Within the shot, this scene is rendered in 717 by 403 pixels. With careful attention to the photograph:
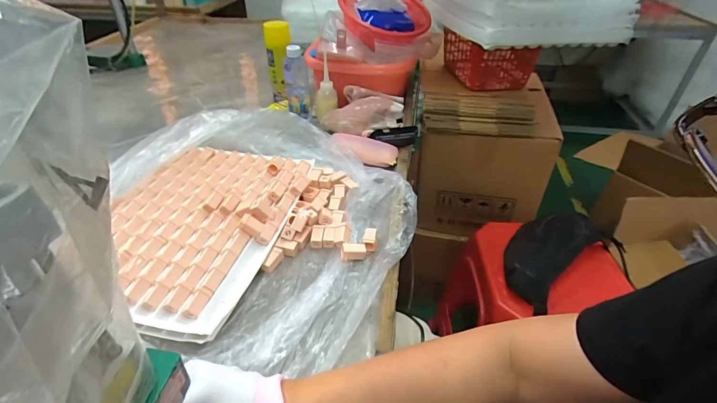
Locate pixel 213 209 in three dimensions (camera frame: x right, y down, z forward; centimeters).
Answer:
(-23.6, 1.4, 60.7)

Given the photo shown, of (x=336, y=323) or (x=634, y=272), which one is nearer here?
(x=336, y=323)

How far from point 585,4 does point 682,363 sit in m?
0.667

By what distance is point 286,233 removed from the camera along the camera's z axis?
0.580m

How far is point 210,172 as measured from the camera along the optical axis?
698 mm

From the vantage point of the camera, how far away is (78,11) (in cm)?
190.8

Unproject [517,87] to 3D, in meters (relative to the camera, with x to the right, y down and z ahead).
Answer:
(0.393, -0.282, 0.917)

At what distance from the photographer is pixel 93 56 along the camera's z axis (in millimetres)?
1235

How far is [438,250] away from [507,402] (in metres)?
0.787

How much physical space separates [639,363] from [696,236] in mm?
1047

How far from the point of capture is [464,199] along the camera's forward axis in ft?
3.271

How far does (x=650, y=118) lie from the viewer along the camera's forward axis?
2.209 metres

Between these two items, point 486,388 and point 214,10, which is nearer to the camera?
point 486,388

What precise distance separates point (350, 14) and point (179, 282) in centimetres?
69.7

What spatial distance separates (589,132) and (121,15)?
2.074 metres

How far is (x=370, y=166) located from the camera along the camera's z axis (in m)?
0.767

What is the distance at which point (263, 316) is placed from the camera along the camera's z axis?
498 mm

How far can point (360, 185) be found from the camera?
2.273ft

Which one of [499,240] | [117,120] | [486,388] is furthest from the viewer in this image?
[117,120]

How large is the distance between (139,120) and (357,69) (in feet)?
1.934

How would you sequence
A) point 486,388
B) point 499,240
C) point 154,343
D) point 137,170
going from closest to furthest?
point 486,388 → point 154,343 → point 137,170 → point 499,240

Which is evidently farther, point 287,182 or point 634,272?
point 634,272

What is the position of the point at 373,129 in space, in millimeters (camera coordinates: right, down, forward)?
(34, -162, 833)
